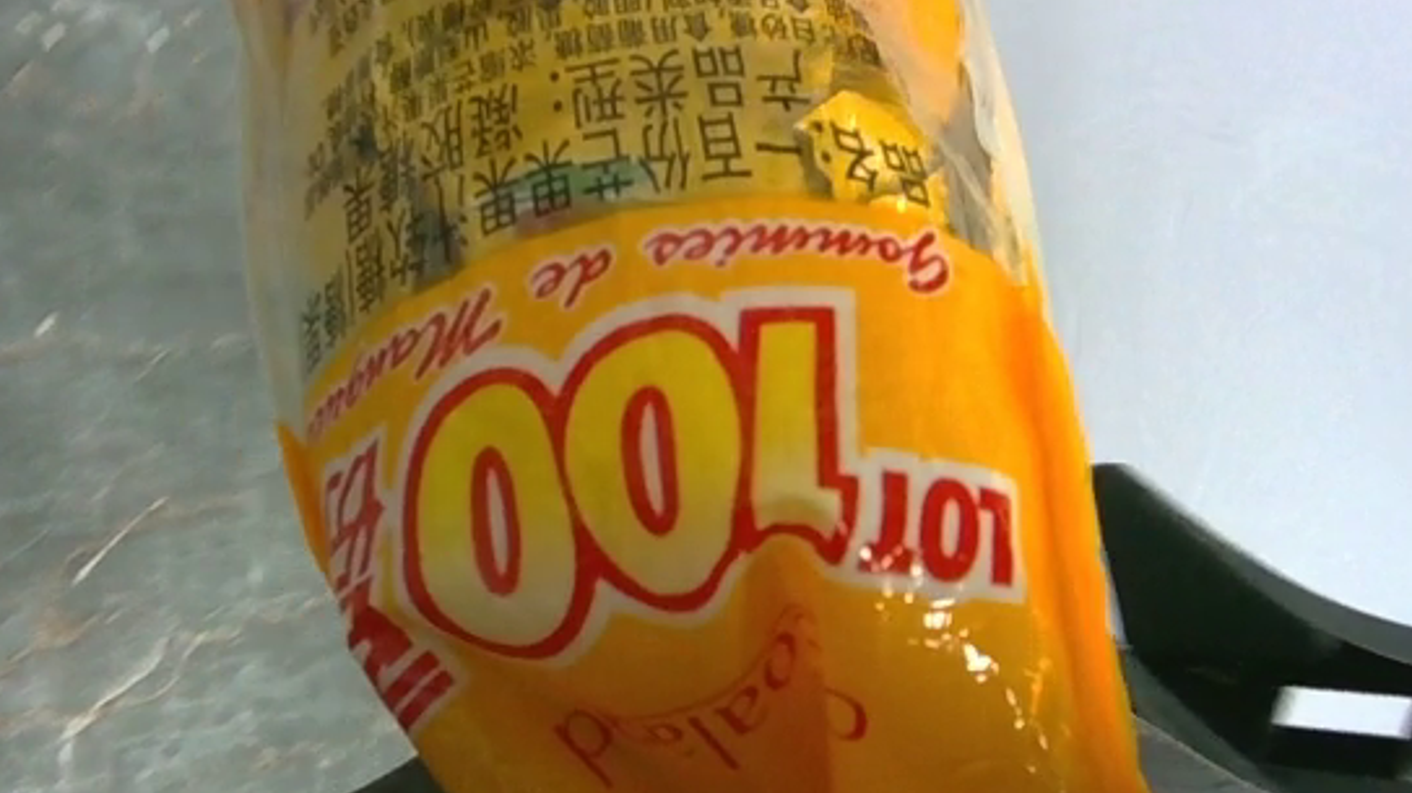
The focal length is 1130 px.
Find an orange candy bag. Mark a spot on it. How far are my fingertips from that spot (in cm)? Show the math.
Where the fingertips would meet: at (806, 612), depth: about 14.9 cm
Orange candy bag: at (685, 453), depth: about 7.1 cm
Ahead = object depth - fingertip depth = 7.1 - 14.9 = -7.8 cm
Right of the fingertips: about -0.7 cm
Down from the fingertips: about -2.0 cm
Straight-line distance = sqrt(ahead^2 + right^2 + down^2) = sqrt((-7.8)^2 + (-0.7)^2 + (-2.0)^2) = 8.1 cm
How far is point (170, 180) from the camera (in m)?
0.317
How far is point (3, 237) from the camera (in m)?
0.274
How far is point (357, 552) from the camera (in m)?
0.078
